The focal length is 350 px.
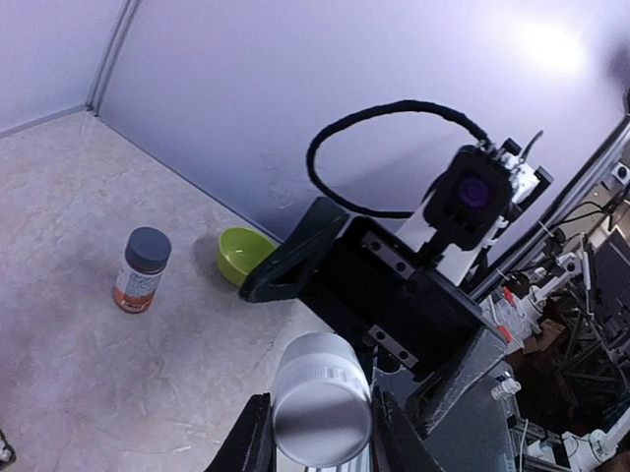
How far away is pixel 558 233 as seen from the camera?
2.149ft

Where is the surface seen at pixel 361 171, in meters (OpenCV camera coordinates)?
(0.092, -0.132, 0.693)

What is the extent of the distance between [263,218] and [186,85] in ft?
1.139

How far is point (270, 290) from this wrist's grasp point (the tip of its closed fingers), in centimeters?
8.9

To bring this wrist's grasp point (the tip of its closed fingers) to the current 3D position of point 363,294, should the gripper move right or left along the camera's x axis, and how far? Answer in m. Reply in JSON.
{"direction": "right", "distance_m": 0.027}

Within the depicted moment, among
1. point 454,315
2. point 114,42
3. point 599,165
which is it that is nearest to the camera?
point 454,315

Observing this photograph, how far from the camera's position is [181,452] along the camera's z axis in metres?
0.304

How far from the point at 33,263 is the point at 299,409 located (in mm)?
444

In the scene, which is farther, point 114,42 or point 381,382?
point 114,42

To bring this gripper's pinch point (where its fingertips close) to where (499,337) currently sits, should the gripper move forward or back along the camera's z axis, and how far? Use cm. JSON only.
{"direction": "forward", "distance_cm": 6.7}

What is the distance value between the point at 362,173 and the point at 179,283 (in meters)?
0.414

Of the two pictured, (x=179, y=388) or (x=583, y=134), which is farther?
(x=583, y=134)

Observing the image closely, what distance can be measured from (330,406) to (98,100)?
0.898 meters

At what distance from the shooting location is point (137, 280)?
357 mm

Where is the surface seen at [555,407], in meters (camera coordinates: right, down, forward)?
(1.949, 1.395, 2.124)

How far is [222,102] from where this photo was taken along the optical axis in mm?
673

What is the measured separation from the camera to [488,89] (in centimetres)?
56.8

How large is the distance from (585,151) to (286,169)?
653 millimetres

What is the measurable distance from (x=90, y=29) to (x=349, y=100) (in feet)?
1.859

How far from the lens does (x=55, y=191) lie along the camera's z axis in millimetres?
443

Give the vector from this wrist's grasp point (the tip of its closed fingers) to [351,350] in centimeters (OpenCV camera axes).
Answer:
(1.1, -1.2, 1.9)

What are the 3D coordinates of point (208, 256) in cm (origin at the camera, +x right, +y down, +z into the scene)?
(-17.9, 3.2, 55.7)

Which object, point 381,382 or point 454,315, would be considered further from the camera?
point 381,382

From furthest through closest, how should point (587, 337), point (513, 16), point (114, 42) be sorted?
point (587, 337) > point (114, 42) > point (513, 16)

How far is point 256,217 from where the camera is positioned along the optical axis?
2.576 feet

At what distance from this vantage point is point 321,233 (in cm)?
18.3

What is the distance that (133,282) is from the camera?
1.181 ft
